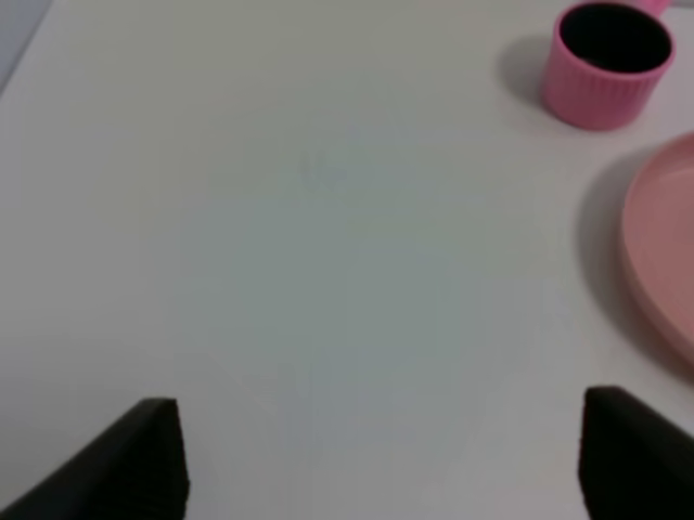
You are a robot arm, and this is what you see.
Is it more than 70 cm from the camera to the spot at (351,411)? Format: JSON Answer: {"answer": false}
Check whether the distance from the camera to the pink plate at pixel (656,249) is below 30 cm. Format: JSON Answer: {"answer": false}
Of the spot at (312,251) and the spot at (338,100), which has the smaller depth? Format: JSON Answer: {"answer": "spot at (312,251)"}
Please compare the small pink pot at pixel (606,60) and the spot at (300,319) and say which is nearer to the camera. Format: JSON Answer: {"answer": "spot at (300,319)"}
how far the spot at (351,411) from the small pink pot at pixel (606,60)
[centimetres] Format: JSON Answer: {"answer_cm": 36.7}
